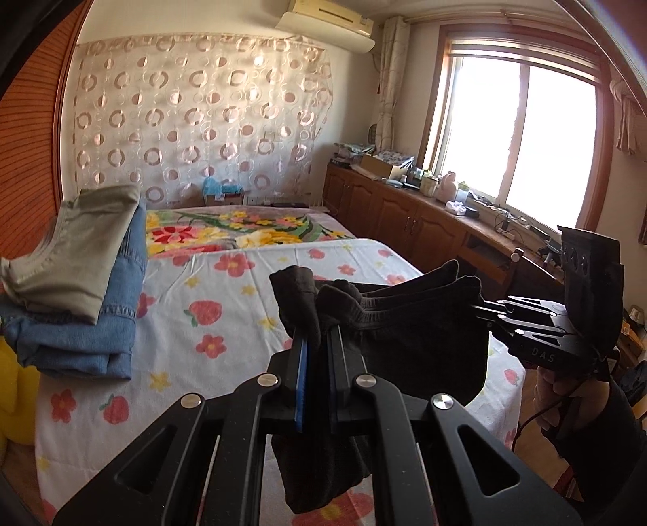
(1) From the camera, how far is the point at [491, 231]?
Solution: around 4.0 feet
(2) Find the distance between the point at [434, 91] and the camera.
Solution: around 4.8 feet
(3) What is the distance between the camera and the point at [174, 380]?
Solution: around 0.7 feet
(4) Could you check if the point at [247, 292] is closer to the camera than 0.7 feet?
Solution: nope
(5) Distance of the point at [385, 213] from camera < 2 feet?
Solution: nope
(6) The point at [358, 136] and the point at [436, 361]: which is further from the camera?
Solution: the point at [358, 136]
(7) Estimate how far the point at [358, 136] lies from the point at [174, 380] in the physical scene.
Solution: around 8.2 feet
(8) How far does the point at [385, 213] sit from the point at [436, 361]?
Solution: around 5.6 feet
